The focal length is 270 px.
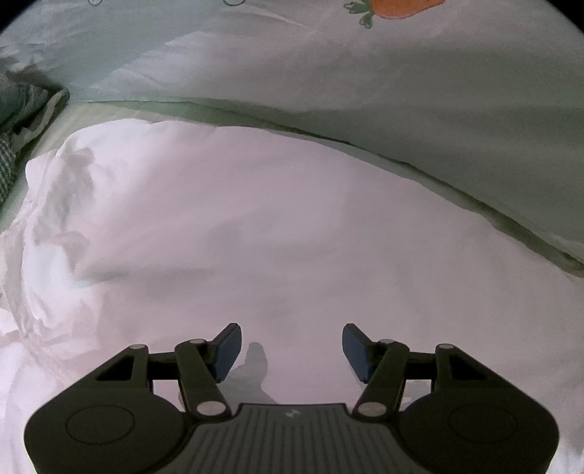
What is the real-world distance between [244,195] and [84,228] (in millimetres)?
163

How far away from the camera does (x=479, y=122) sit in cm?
16.1

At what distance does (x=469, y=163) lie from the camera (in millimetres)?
206

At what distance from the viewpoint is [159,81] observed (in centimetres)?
23.7

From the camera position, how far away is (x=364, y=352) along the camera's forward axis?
0.102 m

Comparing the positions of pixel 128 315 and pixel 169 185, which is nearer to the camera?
pixel 128 315

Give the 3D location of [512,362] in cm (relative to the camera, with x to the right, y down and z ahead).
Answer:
(21.4, 9.3, 19.0)

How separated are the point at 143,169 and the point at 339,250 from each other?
21.1 centimetres

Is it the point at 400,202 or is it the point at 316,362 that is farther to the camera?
the point at 400,202

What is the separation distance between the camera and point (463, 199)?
0.257 m

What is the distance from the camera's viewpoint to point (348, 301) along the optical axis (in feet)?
0.664

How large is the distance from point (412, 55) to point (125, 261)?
27.7 cm

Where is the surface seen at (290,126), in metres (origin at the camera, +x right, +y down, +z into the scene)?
(-0.003, -0.150, 0.264)

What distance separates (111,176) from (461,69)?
0.335 meters

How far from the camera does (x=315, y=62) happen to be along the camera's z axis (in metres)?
0.176

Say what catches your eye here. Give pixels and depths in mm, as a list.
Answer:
- pale green quilt [401, 120]: 201 mm
- white garment [255, 226]: 219 mm
- bed sheet [120, 109]: 281 mm

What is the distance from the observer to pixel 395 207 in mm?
243

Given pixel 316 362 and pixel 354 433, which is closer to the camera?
pixel 354 433
